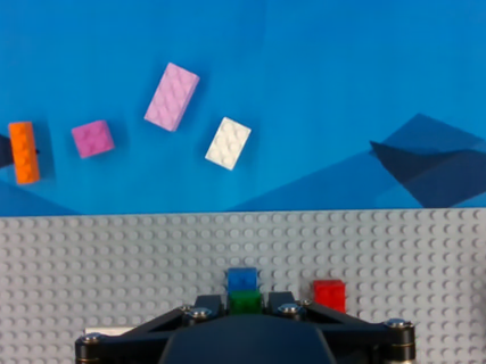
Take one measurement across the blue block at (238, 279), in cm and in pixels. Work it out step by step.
Physical span ≈ 1.6 cm
Edges: (228, 279), (256, 279)
Span in pixels = 256 − 228 = 28 px
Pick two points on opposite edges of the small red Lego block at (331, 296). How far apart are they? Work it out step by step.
Physical span ≈ 1.7 cm
Edges: (314, 296), (345, 296)
Span in pixels = 345 − 314 = 31 px
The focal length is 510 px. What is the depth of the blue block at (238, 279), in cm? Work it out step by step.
Depth = focal length × physical span ÷ span in pixels = 510 × 1.6 ÷ 28 = 29.1 cm
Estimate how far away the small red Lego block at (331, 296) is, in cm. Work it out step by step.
Depth = focal length × physical span ÷ span in pixels = 510 × 1.7 ÷ 31 = 28.0 cm
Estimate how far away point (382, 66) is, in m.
0.280
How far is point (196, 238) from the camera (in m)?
0.289
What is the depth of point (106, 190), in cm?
28.6
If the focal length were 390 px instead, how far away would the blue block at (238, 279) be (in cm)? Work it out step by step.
Depth = focal length × physical span ÷ span in pixels = 390 × 1.6 ÷ 28 = 22.3 cm
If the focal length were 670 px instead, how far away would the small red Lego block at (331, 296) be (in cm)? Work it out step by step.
Depth = focal length × physical span ÷ span in pixels = 670 × 1.7 ÷ 31 = 36.7 cm
